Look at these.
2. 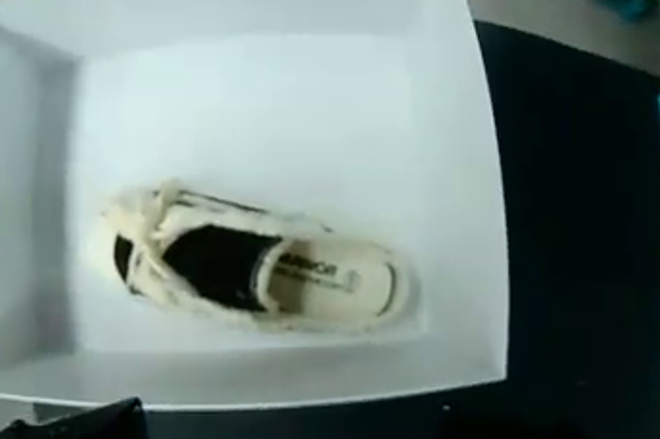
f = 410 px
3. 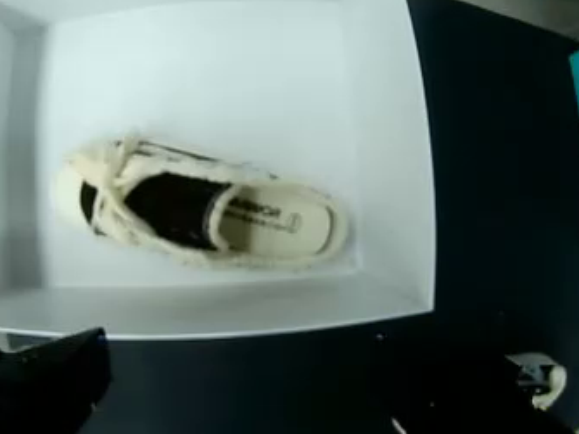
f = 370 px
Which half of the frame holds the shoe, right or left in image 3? left
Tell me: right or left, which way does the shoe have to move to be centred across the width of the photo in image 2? right
